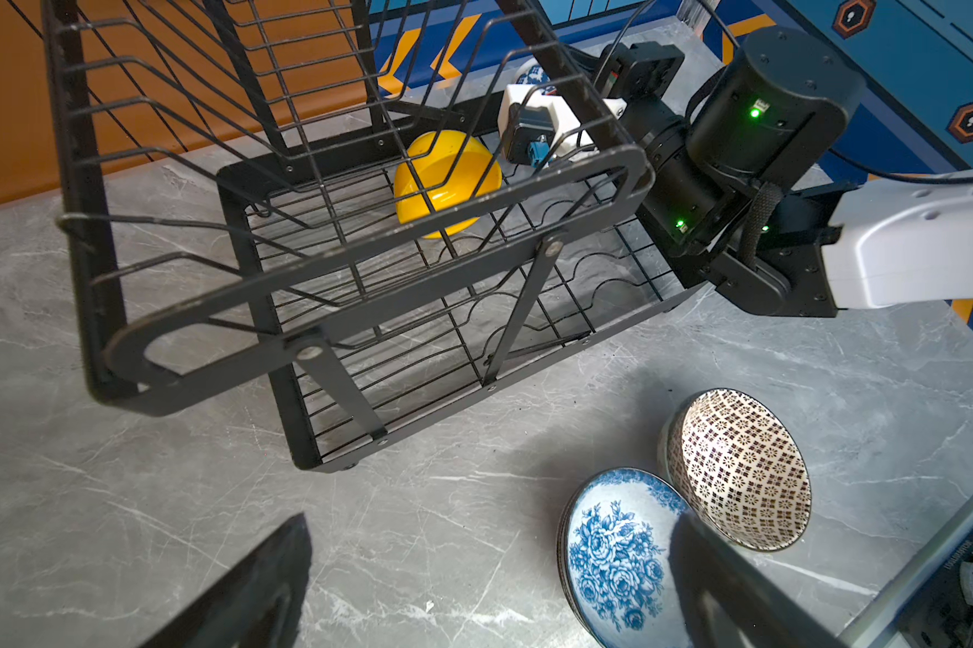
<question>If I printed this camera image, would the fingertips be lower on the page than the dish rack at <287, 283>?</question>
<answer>Yes.</answer>
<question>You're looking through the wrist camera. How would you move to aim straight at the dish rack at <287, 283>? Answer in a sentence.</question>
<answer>Go 2.2 inches left and 2.0 inches up.</answer>
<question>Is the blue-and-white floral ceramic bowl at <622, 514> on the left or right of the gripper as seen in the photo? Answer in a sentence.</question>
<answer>For the blue-and-white floral ceramic bowl at <622, 514>, it's right.</answer>
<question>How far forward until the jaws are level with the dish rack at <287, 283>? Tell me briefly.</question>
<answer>Roughly 1.4 inches.</answer>
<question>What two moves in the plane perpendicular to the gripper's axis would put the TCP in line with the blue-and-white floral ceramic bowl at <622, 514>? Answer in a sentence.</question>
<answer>The in-plane displacement from the gripper axis to the blue-and-white floral ceramic bowl at <622, 514> amounts to 4.4 inches right and 7.4 inches down.</answer>
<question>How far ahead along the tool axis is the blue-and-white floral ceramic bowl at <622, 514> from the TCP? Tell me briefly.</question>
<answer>Estimated 5.9 inches.</answer>
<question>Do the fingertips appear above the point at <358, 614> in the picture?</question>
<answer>Yes.</answer>
